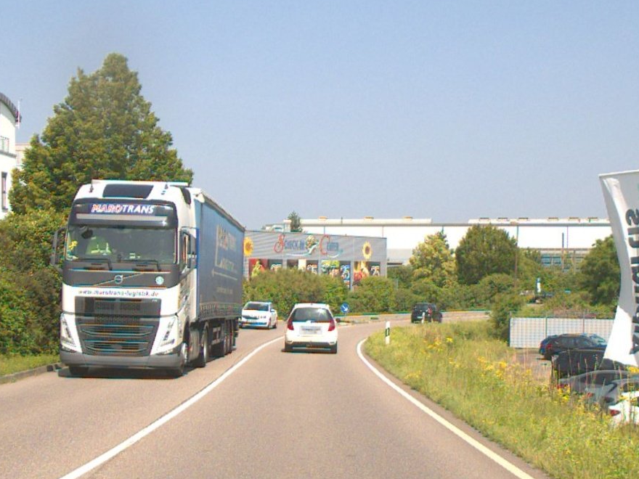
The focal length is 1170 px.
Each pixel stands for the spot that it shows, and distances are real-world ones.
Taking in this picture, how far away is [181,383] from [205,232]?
233 inches

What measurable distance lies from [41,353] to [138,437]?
16.4 metres

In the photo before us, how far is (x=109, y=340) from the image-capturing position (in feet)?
78.0

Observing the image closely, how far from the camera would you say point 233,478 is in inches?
401

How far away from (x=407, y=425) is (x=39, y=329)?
49.5 ft

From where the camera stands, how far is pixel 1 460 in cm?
1156

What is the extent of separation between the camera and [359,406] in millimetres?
18002

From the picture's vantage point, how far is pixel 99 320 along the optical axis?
78.2 ft

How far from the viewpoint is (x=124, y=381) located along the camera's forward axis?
23.1 meters

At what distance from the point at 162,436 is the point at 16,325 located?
44.8 ft

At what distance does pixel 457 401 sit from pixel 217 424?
425 centimetres

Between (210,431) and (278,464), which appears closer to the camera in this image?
(278,464)

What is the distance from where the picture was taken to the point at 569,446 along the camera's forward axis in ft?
35.8

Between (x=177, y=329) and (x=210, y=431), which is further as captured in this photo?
(x=177, y=329)

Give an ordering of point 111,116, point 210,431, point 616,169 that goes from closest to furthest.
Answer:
point 210,431 < point 616,169 < point 111,116

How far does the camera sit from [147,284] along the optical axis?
23.8m

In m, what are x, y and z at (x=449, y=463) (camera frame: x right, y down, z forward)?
(1.28, 2.09, 11.43)

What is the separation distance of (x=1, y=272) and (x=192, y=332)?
5410 mm

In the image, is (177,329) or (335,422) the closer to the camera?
(335,422)

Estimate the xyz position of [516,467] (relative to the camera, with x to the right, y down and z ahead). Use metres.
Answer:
(1.89, 2.09, 11.20)

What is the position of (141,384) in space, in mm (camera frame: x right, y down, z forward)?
(-3376, 2623, 22103)

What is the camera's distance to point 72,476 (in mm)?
10331

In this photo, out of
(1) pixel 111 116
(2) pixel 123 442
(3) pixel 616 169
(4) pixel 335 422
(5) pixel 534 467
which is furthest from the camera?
(1) pixel 111 116
